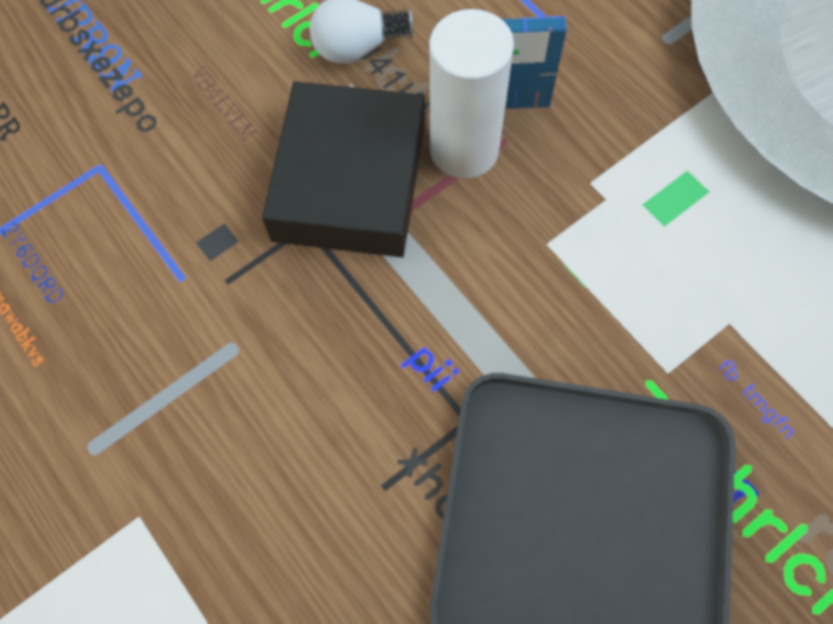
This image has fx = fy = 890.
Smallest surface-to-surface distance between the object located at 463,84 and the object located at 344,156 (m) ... 0.004 m
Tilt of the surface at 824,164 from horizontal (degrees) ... 18°
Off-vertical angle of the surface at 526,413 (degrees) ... 90°
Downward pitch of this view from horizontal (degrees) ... 69°
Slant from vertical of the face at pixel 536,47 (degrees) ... 0°
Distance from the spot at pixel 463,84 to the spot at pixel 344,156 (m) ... 0.078 m
